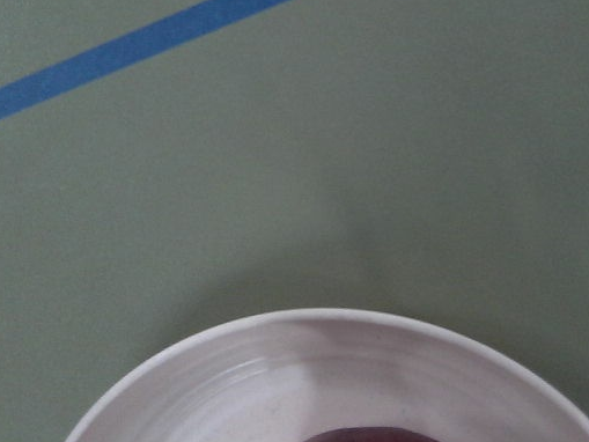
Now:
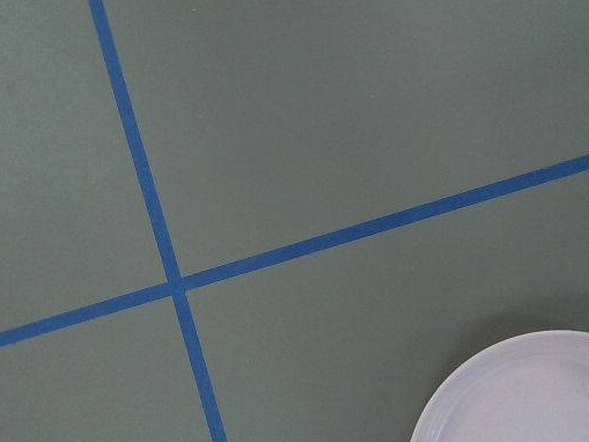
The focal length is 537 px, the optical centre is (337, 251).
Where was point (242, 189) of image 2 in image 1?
out of view
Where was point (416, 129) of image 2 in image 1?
out of view
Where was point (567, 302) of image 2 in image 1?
[369, 244]
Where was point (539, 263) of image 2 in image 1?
[309, 165]
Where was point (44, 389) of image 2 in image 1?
out of view
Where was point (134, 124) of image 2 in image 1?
out of view
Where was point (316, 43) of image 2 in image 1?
out of view
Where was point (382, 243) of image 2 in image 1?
[1, 143]
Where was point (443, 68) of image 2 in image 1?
out of view
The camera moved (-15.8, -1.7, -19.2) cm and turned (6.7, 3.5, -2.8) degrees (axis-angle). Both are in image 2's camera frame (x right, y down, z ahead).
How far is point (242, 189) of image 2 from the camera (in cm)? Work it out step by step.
Same point in image 1: out of view, so can't triangulate
Depth by eye: about 38.0 cm
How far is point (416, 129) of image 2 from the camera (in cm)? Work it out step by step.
Same point in image 1: out of view, so can't triangulate
Depth by eye: about 37.6 cm
